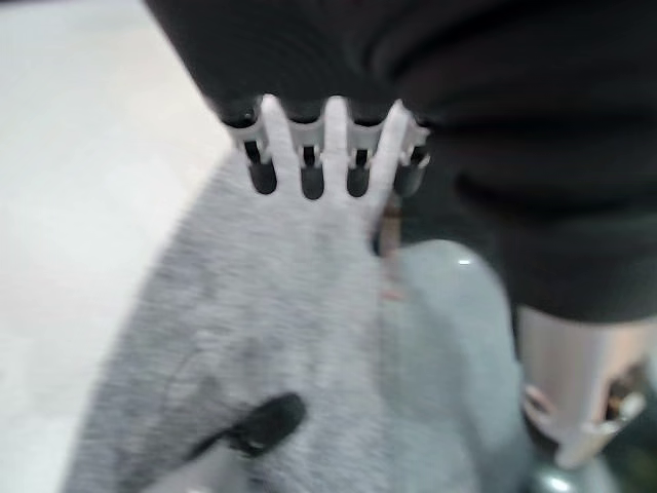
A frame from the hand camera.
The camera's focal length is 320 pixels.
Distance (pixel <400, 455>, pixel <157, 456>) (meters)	0.418
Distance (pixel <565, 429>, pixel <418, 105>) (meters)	0.068
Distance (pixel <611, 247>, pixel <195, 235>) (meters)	0.687
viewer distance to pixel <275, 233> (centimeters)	68.5
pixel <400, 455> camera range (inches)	23.3
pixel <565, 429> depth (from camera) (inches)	2.4
